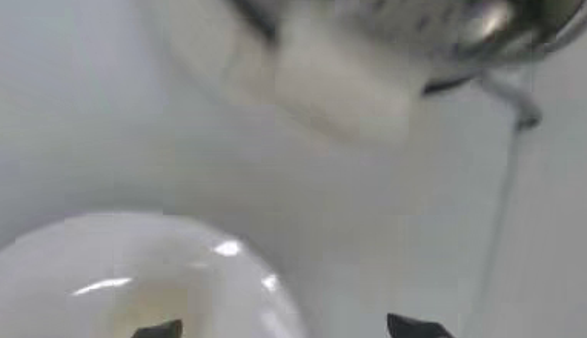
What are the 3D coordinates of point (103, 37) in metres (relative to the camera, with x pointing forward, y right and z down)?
(0.398, -0.149, -0.102)

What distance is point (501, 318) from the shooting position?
20.40 inches

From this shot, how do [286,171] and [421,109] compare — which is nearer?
[286,171]

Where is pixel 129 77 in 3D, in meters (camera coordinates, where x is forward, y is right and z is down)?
(0.404, -0.131, -0.072)

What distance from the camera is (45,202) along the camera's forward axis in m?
0.37

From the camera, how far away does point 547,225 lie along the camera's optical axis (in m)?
0.52

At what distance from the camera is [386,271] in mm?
491

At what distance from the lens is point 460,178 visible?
53.8cm

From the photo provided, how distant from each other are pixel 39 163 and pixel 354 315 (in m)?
0.30

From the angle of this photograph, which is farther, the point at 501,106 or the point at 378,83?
the point at 501,106

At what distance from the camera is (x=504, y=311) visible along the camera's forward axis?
1.708 feet

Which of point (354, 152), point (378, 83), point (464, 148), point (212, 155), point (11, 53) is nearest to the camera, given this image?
point (378, 83)

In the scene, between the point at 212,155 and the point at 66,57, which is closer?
the point at 66,57

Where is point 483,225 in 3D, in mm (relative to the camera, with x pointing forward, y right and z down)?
(547, 201, 60)

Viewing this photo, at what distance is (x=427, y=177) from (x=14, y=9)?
394 mm

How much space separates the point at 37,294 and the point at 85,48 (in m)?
0.19

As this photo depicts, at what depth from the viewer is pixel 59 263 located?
1.153 ft

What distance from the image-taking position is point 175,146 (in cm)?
41.5

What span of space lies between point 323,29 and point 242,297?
239mm

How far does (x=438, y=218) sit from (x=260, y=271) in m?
0.21

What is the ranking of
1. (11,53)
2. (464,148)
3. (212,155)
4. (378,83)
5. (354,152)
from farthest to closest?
(464,148)
(354,152)
(212,155)
(11,53)
(378,83)

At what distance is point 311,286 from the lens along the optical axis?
1.494 ft

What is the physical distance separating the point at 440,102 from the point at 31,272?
41.2 centimetres
